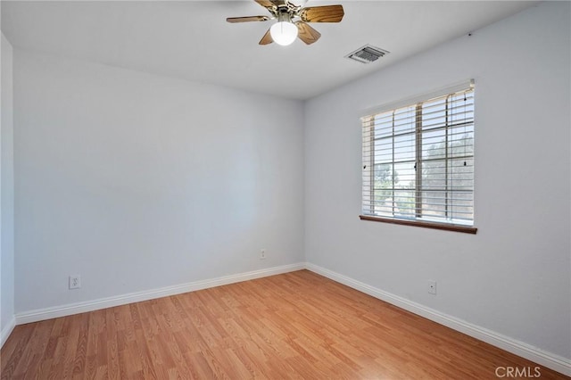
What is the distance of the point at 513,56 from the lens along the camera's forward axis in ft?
7.12

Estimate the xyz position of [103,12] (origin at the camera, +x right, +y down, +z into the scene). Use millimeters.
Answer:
(-1344, -1311, 2121)

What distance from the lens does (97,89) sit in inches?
117

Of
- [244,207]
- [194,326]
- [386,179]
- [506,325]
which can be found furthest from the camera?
[244,207]

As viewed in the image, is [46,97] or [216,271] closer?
[46,97]

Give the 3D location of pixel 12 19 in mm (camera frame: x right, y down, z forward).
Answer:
(-2082, -1305, 2189)

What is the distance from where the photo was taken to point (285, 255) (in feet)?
14.0

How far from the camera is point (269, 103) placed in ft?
13.4

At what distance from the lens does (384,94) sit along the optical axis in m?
3.16

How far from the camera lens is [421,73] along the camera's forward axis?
2.79 m

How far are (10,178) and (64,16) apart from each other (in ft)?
4.82

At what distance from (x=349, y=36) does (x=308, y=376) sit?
8.69ft

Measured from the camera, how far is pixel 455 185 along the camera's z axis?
100 inches

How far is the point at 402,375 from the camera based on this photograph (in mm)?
1922

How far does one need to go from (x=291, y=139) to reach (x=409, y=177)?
1.90 m

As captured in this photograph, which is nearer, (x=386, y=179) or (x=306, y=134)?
(x=386, y=179)

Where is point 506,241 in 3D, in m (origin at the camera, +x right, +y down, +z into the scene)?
(1.70, 0.40, 2.21)

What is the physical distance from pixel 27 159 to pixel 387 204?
11.9ft

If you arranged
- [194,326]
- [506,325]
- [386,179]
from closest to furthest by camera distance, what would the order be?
1. [506,325]
2. [194,326]
3. [386,179]

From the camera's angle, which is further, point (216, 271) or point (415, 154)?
point (216, 271)

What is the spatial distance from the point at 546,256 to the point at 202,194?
329 cm

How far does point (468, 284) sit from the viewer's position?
243 centimetres

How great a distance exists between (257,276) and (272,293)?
62cm
